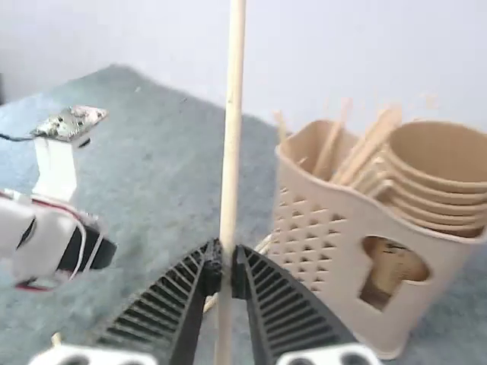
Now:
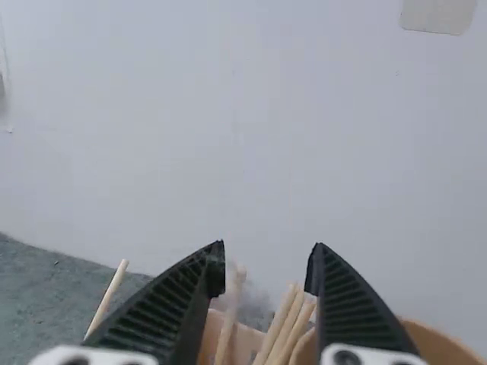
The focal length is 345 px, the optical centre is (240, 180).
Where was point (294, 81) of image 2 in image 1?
out of view
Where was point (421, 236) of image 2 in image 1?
out of view
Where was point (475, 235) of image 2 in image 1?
out of view
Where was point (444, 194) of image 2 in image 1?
out of view
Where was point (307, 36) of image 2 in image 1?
out of view
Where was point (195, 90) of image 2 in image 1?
out of view
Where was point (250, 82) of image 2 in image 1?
out of view
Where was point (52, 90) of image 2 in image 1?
out of view
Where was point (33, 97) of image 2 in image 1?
out of view
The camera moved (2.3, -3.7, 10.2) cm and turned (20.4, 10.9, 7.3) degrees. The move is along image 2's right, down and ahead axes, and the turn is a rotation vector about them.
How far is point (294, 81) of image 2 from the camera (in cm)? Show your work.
In image 1: out of view, so can't triangulate
Depth by eye ≈ 34.2 cm
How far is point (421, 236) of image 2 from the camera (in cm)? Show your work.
In image 1: out of view, so can't triangulate
Depth by eye ≈ 35.3 cm
